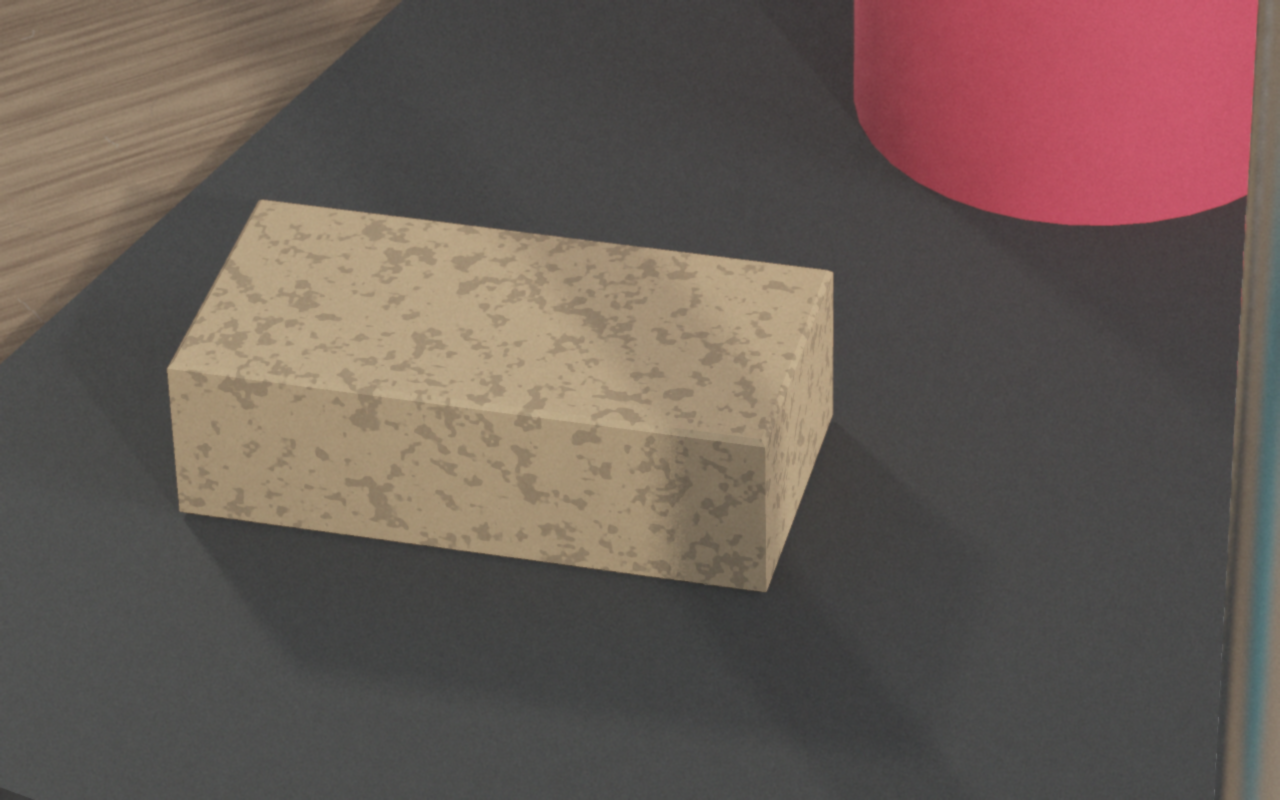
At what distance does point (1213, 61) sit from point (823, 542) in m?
0.113

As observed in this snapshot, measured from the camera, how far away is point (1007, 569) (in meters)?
0.820

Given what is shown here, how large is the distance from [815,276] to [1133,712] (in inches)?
3.49

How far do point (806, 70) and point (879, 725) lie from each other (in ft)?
0.579

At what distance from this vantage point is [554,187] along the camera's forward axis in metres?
0.906

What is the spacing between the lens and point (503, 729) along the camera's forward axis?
79.2 centimetres

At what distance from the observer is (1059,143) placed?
88.5cm

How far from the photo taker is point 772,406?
0.806 meters

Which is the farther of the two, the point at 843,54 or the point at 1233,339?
the point at 843,54

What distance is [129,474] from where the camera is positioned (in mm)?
844

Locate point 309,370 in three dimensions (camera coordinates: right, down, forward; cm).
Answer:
(-4.9, -0.4, 81.6)

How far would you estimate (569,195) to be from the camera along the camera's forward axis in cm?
90.4

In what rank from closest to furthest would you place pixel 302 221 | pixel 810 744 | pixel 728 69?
pixel 810 744, pixel 302 221, pixel 728 69

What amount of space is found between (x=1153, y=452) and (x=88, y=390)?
0.168 metres

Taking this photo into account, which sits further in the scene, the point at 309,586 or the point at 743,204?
the point at 743,204

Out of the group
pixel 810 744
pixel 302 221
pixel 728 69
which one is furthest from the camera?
pixel 728 69

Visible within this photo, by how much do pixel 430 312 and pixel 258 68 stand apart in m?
0.133

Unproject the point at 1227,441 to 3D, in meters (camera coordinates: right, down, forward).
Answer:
(0.091, 0.006, 0.845)

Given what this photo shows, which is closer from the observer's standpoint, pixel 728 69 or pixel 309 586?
pixel 309 586

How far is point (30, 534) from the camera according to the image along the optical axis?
0.832 metres

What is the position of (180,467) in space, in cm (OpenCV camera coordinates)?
(-7.0, 1.0, 82.9)

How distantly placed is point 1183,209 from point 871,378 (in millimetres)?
69

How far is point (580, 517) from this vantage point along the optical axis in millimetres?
816
